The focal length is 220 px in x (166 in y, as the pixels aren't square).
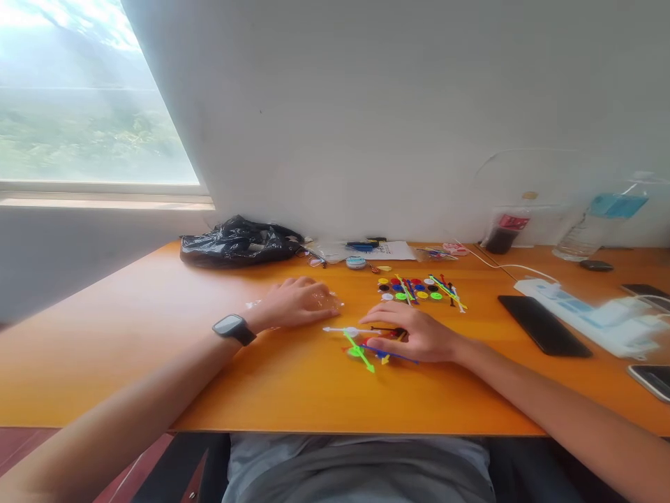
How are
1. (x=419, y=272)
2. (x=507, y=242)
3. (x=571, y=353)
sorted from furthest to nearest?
(x=507, y=242), (x=419, y=272), (x=571, y=353)

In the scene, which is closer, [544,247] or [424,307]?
[424,307]

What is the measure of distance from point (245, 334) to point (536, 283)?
61.8 centimetres

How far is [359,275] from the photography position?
55.8cm

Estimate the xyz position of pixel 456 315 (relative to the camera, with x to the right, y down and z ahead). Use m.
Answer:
(0.240, 0.168, 0.417)

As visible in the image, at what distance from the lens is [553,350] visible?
13.27 inches

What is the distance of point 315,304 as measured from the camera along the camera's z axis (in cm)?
42.1

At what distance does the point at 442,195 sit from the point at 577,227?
0.421 metres

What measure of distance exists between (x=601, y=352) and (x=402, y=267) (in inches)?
15.49

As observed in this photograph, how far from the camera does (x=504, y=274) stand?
0.543m

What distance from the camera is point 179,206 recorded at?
0.801m

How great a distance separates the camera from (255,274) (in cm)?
57.8

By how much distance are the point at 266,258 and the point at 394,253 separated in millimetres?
361

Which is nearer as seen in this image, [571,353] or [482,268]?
[571,353]

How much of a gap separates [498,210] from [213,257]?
822 mm

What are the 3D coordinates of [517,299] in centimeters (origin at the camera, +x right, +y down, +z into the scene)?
(39.5, 13.9, 44.9)

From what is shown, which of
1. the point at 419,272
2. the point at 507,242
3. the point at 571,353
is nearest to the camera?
the point at 571,353

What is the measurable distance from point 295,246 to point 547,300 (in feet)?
2.024

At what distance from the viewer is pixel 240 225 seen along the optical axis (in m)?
0.681

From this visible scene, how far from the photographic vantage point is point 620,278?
509mm

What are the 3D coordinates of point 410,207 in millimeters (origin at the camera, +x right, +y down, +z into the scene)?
(233, -180, 655)

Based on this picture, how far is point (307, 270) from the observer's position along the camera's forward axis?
586 mm
